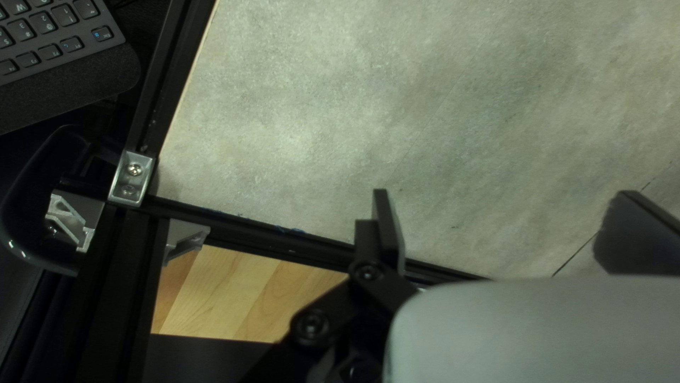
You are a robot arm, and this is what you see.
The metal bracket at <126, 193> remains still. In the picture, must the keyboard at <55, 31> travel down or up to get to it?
Down.

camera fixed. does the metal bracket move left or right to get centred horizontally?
Right.

